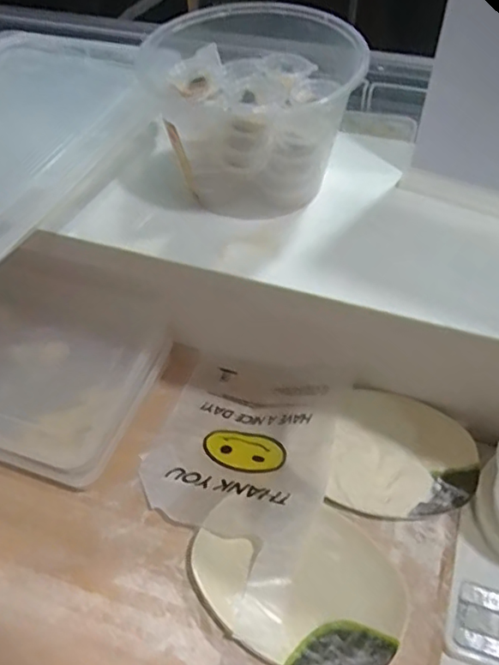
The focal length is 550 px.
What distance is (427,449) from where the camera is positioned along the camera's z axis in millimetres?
600

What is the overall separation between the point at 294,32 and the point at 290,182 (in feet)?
0.407

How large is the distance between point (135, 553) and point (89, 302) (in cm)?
29.7

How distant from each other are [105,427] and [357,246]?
31.2cm

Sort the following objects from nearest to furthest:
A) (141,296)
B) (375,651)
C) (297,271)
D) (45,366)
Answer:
(297,271)
(375,651)
(45,366)
(141,296)

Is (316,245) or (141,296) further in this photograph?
(141,296)

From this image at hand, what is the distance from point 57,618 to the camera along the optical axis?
0.507 meters

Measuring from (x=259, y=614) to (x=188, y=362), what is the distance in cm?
29.7

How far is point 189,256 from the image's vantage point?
0.431 meters

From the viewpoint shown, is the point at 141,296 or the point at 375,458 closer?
the point at 375,458

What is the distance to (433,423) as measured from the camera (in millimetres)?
610

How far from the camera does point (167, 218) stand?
1.502 ft

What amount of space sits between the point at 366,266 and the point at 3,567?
452mm

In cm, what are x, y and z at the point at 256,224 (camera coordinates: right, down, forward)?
(0.6, -8.8, 45.0)

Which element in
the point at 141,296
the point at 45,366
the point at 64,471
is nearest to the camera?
the point at 64,471

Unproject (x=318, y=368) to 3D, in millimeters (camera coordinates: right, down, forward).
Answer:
(81, 42, 647)

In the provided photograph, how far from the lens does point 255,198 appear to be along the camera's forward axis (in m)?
0.452

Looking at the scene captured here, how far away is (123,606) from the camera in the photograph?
516 mm

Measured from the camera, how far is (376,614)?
49.6cm

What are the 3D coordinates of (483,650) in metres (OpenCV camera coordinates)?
(0.209, 0.283, 0.487)

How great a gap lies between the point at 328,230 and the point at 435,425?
0.289 meters

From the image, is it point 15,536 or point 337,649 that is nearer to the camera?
point 337,649

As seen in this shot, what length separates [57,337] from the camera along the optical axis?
2.076 feet
